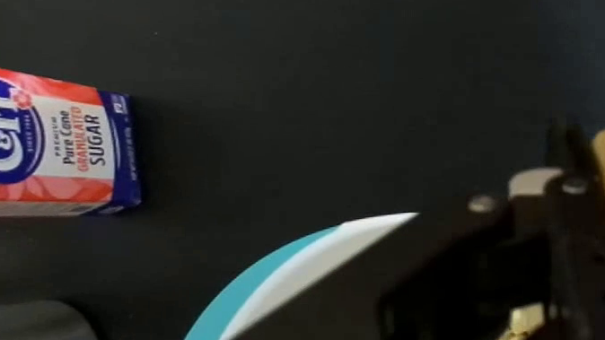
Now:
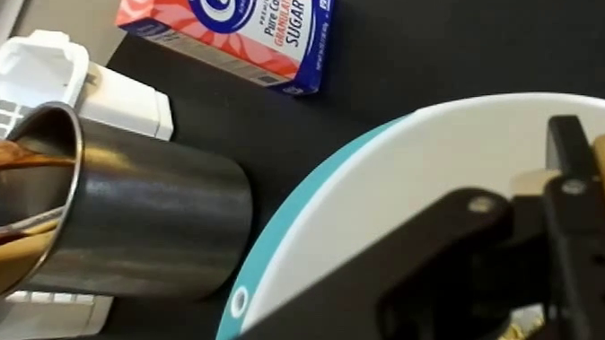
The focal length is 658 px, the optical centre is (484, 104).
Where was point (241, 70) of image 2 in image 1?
[45, 210]
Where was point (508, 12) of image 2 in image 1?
[327, 80]
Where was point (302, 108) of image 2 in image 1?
[125, 222]
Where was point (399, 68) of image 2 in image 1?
[227, 158]
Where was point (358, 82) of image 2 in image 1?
[184, 181]
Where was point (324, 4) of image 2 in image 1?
[119, 108]
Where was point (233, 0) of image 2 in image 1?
[18, 141]
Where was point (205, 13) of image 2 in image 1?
out of view
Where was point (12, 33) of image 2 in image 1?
out of view
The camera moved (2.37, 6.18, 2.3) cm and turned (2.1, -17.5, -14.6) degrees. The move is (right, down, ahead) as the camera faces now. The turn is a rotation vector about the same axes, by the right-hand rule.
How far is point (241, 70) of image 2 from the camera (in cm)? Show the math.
In image 1: (45, 210)
Lens distortion: small
Corrected for the turn = (45, 210) rotated by (-2.1, 17.5, 14.6) degrees = (277, 143)
Parallax in y = 143 - 70 = 73 px
Pixels from centre = 143 - 104 = 39 px
Depth = (focal length × move down - pixels from centre × move ahead) / parallax = (658 × 6.18 - 39 × 2.3) / 73 = (4066.44 - 89.7) / 73 = 3976.74 / 73 = 54.5 cm
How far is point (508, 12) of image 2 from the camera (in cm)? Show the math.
In image 1: (327, 80)
Lens distortion: small
Corrected for the turn = (327, 80) rotated by (-2.1, 17.5, 14.6) degrees = (537, 92)
Parallax in y = 92 - 12 = 80 px
Pixels from centre = 92 - 104 = -12 px
Depth = (focal length × move down - pixels from centre × move ahead) / parallax = (658 × 6.18 - (-12) × 2.3) / 80 = (4066.44 - (-27.6)) / 80 = 4094.04 / 80 = 51.2 cm
